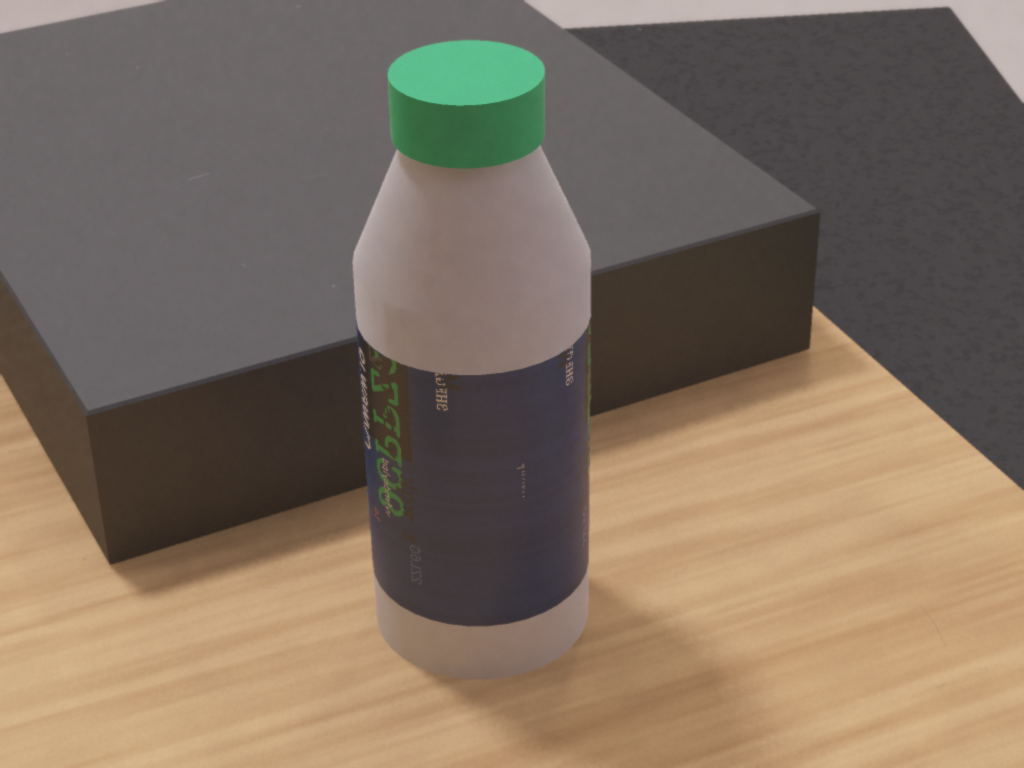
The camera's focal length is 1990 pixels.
range to the point at (346, 483): 48.7cm.
farther from viewpoint the point at (609, 421) vs the bottle located at (475, 371): The point at (609, 421).
farther target (the point at (396, 47), the point at (54, 262)): The point at (396, 47).
the point at (898, 197) z-depth: 61.7cm.
